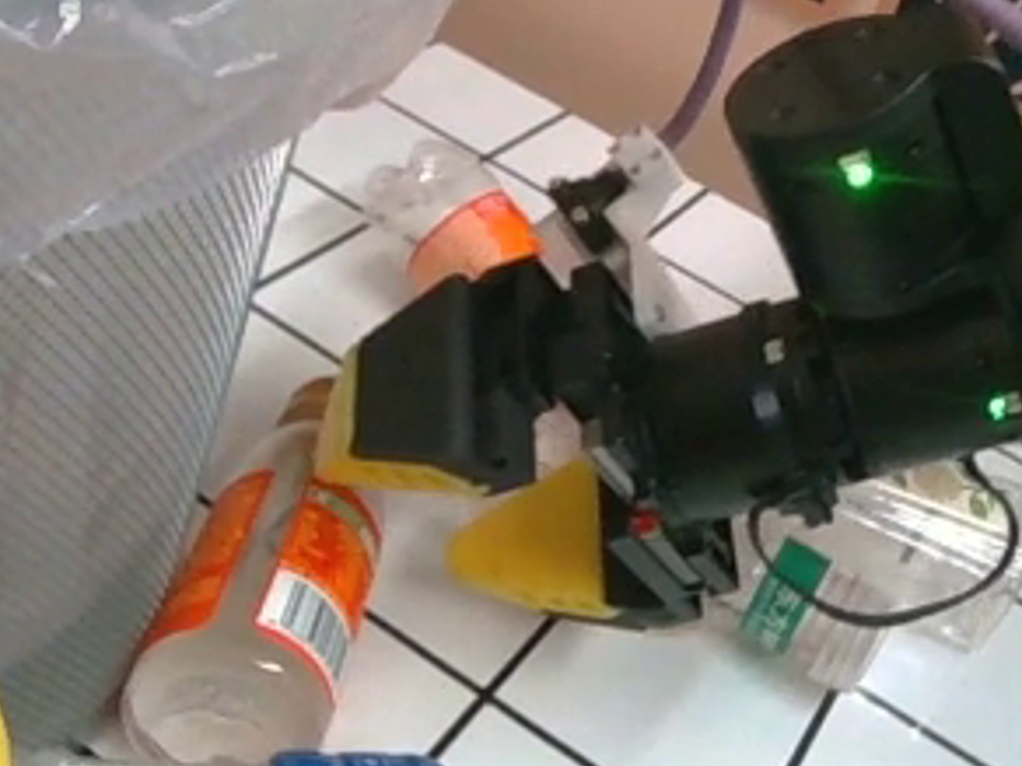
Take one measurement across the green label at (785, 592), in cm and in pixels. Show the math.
Real size ≈ 3.9 cm
Opposite edges: (760, 644), (808, 547)
Size in the image = √((808 − 760)² + (644 − 547)²) = 108 px
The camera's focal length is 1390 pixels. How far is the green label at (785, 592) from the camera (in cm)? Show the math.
Distance from the camera = focal length × real size / size in the image = 1390 × 3.9 / 108 = 50.2 cm
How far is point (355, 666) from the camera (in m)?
0.47
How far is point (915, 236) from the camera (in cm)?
34.5
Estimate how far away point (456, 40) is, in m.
0.94
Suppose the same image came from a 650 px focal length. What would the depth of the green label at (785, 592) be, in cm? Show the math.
Distance from the camera = focal length × real size / size in the image = 650 × 3.9 / 108 = 23.5 cm
